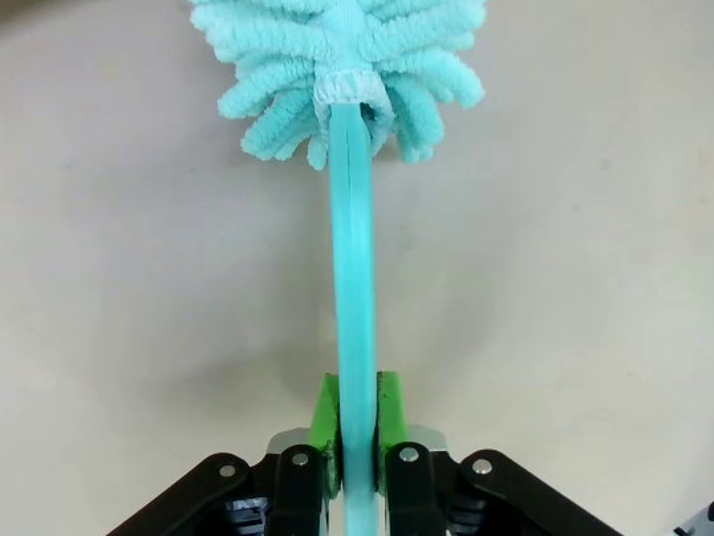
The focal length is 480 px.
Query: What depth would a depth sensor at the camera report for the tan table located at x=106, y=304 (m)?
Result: Around 0.176 m
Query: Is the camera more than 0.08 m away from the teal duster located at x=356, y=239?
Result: Yes
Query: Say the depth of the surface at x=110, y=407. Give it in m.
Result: Around 0.184 m
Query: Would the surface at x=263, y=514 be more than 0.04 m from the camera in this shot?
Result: Yes
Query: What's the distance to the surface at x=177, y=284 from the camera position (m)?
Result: Around 0.180 m
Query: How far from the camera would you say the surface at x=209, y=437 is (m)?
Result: Around 0.195 m
